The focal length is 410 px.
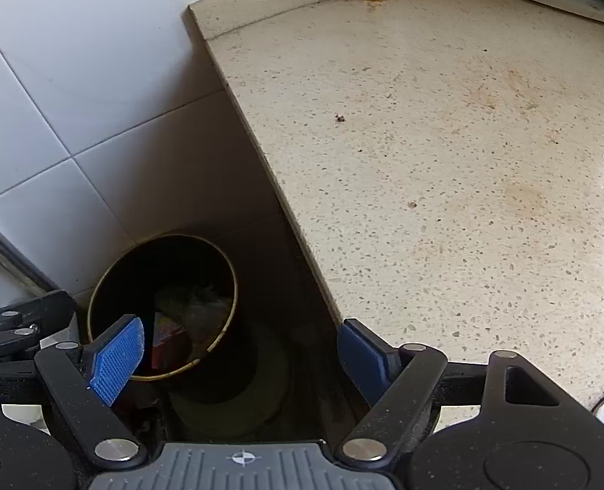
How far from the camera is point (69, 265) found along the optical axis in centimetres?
58.3

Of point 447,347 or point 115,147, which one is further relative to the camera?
point 115,147

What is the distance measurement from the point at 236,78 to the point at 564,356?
320 millimetres

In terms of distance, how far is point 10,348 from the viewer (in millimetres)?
117

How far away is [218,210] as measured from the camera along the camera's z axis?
2.015 ft

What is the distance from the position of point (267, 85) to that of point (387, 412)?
1.005 feet

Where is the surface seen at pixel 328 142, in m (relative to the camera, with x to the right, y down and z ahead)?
(0.019, -0.069, 0.280)

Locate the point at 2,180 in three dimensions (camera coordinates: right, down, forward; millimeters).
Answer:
(-371, -79, 429)

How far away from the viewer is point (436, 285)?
21.1 centimetres

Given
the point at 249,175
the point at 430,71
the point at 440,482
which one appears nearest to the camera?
the point at 440,482

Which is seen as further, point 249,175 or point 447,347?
point 249,175

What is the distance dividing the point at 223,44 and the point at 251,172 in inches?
8.69

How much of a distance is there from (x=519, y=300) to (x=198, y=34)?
39.3 cm

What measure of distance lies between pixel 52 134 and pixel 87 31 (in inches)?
5.32

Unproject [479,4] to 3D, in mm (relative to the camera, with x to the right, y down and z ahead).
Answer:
(194, -244, 363)

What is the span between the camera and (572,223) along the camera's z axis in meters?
0.215

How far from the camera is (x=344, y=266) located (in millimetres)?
225

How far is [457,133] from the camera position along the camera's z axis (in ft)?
0.877

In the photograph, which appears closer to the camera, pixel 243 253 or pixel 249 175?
pixel 249 175

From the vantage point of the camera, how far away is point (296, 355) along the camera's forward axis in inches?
30.64

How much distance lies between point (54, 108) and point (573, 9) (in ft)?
1.912

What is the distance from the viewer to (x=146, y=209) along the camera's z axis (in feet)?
1.847

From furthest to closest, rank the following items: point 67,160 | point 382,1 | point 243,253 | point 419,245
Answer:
point 243,253, point 67,160, point 382,1, point 419,245
